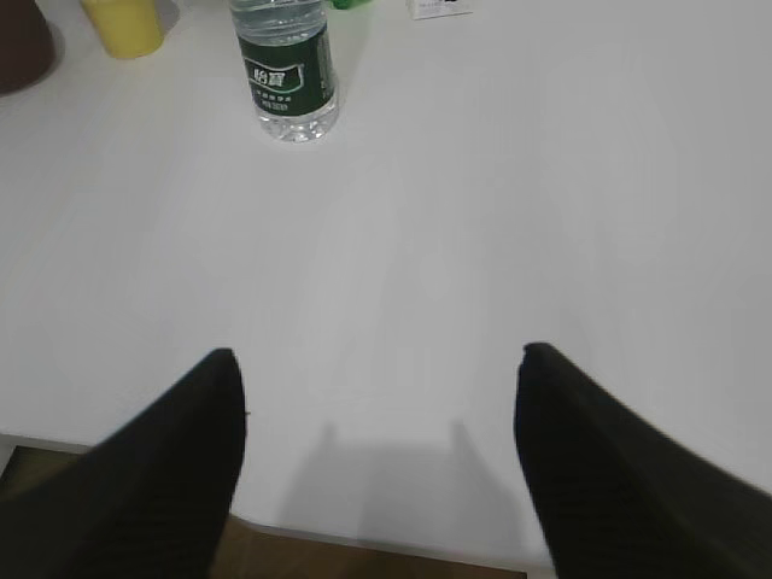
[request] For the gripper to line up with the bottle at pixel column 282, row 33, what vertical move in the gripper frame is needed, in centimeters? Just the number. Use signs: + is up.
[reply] +5.4
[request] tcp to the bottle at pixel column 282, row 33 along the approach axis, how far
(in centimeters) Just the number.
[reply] 28.3
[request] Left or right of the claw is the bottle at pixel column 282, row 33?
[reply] left
